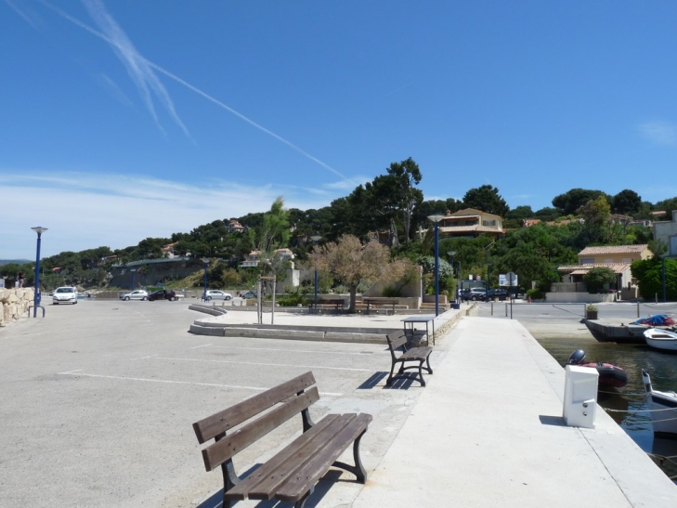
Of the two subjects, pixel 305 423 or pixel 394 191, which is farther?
pixel 394 191

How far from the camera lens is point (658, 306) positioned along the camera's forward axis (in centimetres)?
3821

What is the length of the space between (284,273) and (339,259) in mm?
13542

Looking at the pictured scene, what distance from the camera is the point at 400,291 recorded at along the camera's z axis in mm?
30393

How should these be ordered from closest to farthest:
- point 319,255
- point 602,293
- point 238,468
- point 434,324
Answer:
1. point 238,468
2. point 434,324
3. point 319,255
4. point 602,293

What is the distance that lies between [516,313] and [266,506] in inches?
1260

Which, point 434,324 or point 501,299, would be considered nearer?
point 434,324

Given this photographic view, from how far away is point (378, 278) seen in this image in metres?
26.1

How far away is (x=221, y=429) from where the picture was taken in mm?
3886

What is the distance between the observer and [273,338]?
16.4m

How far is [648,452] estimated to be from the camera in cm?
812

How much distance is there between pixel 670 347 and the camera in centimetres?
1865

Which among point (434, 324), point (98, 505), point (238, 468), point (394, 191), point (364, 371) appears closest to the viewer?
point (98, 505)

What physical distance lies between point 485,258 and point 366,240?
714 inches

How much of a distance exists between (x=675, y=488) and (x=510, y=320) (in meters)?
20.3

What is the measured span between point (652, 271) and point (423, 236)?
27.3 meters

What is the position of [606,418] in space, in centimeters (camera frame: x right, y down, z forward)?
(356, 218, 706)

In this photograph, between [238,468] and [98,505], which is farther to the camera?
[238,468]

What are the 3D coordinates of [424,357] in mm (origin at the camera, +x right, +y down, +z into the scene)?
(1497, 1786, 9228)

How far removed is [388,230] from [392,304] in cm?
4003

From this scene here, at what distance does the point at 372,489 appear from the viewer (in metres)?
4.44

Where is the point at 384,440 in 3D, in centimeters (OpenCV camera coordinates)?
(50, 205, 586)

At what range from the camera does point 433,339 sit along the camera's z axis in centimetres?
1433
